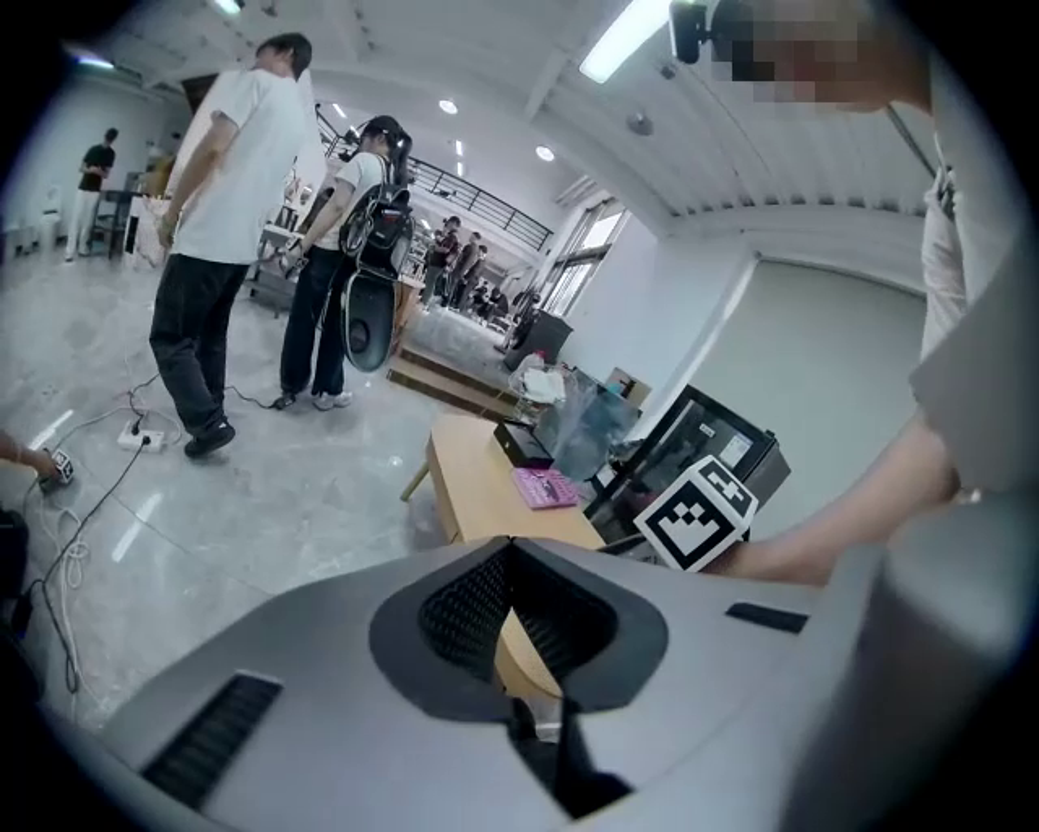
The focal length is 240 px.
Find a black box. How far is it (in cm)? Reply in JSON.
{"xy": [525, 452], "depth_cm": 89.4}
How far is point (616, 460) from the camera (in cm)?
152.3
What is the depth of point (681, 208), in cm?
189.0
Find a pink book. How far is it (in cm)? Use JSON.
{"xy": [546, 489], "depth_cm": 83.1}
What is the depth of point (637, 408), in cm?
188.8
